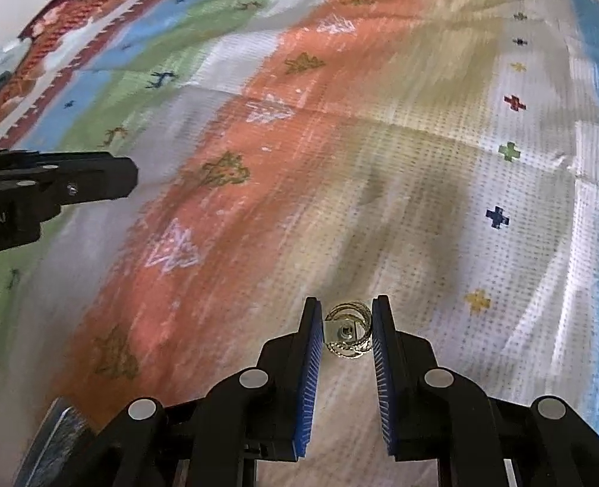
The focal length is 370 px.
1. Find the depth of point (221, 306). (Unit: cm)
21.6 centimetres
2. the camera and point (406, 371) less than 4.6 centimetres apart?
No
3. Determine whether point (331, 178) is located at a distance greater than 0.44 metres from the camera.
No
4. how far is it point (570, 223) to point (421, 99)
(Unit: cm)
15.0 centimetres
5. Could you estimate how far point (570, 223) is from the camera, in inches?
7.6 inches
